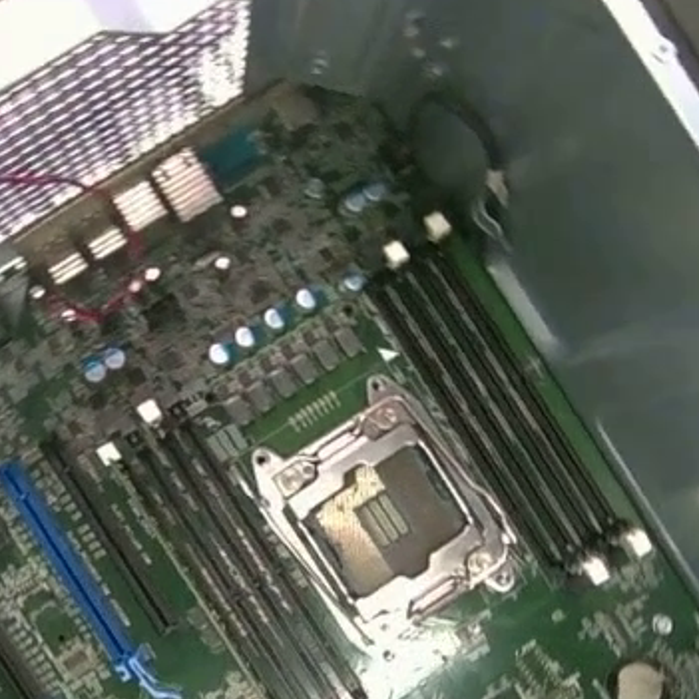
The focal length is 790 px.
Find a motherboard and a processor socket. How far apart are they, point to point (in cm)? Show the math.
Motherboard: at (299, 486), depth: about 31.1 cm
Processor socket: at (379, 508), depth: about 31.8 cm
Difference in the image plane: about 3.4 cm
Depth difference = 31.8 - 31.1 = 0.7 cm
Straight-line distance = sqrt(difference in the image plane^2 + depth difference^2) = sqrt(3.4^2 + 0.7^2) = 3.5 cm
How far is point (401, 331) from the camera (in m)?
0.32
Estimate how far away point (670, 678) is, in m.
0.32
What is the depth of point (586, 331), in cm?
28.5
